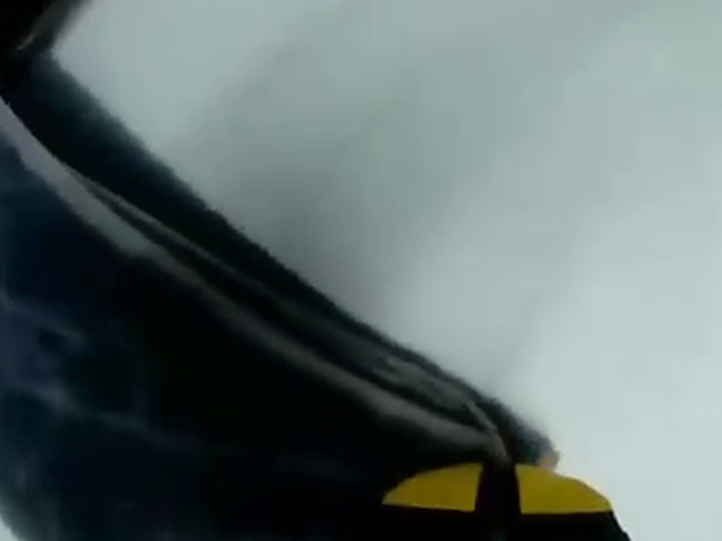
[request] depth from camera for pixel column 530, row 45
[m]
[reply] 0.157m
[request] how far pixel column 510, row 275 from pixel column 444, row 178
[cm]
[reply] 4.4cm
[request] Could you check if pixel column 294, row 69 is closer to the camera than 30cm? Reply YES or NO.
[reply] YES
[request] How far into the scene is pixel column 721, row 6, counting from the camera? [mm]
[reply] 170mm
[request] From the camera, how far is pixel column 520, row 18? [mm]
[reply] 159mm
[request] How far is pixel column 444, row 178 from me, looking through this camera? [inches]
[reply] 5.9in
